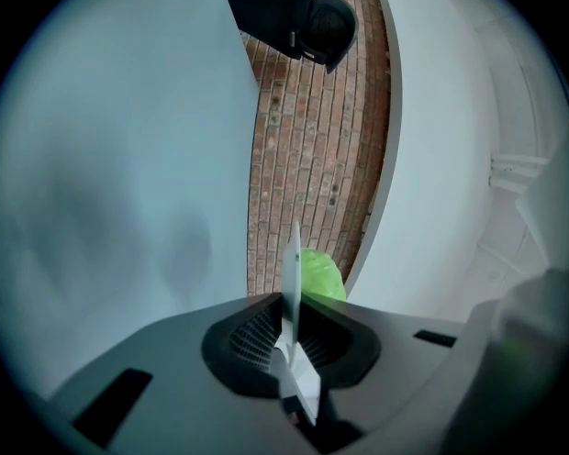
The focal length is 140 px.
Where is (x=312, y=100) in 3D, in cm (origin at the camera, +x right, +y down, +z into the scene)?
(12.9, -60.1, 50.4)

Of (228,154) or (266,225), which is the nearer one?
(228,154)

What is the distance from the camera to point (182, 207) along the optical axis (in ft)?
0.679

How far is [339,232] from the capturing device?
75.7cm

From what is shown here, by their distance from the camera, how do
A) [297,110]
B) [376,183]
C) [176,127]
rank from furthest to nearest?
[376,183] → [297,110] → [176,127]

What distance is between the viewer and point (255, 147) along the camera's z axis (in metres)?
0.586

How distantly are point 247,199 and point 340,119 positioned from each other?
0.606 metres

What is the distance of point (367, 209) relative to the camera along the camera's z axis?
0.704m

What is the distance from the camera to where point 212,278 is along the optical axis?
1.161 feet

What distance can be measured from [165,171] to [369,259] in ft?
2.812

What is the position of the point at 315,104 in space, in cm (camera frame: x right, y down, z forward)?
(14.3, -58.4, 51.0)

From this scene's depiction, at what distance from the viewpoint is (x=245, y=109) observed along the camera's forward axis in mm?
400

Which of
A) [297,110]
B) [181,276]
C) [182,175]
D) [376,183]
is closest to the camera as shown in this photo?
[182,175]

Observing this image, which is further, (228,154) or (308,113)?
(308,113)

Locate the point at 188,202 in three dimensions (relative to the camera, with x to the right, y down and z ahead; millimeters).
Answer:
(-177, -46, 223)

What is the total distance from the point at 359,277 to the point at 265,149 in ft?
2.793

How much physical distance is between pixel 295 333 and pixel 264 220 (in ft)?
2.150

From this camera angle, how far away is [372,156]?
0.597m

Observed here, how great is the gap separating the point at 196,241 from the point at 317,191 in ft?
1.903

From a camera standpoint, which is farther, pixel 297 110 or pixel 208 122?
pixel 297 110

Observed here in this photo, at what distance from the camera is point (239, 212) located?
57.6 cm

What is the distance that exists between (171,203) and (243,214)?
1.509 feet

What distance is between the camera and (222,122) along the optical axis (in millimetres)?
282
